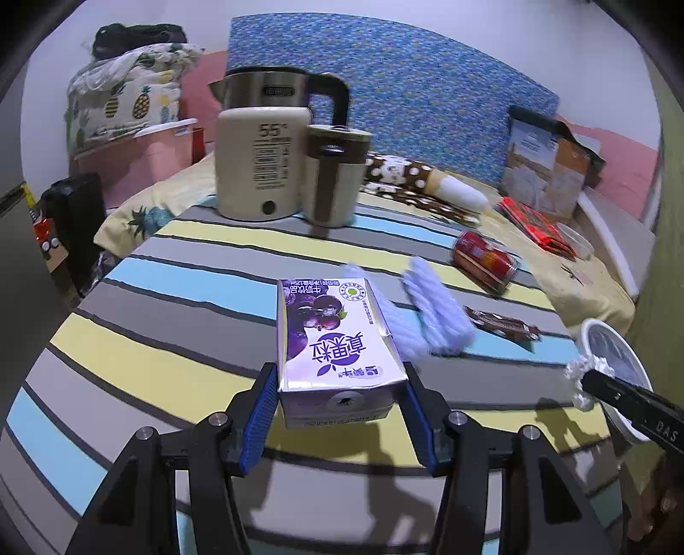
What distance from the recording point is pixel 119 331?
0.538 feet

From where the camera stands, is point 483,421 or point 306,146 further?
point 306,146

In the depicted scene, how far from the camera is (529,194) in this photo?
0.99m

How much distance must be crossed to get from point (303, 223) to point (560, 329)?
38.8 centimetres

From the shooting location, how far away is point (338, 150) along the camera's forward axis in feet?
0.82

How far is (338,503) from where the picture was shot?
0.11m

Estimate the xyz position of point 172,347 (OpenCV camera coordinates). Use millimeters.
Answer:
(-126, 37, 168)

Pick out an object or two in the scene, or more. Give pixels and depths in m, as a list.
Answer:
- striped table [170, 308]: 0.196 m
- cream mug [334, 175]: 0.266 m
- purple drink carton [336, 341]: 0.109 m
- kettle [260, 167]: 0.291 m

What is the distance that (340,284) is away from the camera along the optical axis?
13.9 cm

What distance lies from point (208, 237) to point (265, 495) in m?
0.28

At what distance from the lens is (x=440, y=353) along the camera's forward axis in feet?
0.66

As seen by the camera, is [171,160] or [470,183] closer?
[171,160]

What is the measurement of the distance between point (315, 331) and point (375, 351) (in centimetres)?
2.7

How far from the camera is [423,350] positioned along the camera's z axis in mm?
171

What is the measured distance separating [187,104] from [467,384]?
1.74 metres

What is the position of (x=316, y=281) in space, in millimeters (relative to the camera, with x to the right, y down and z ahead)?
(-12, -9, 137)

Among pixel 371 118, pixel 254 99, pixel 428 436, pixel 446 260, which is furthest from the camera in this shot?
pixel 371 118

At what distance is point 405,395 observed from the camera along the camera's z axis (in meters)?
0.10
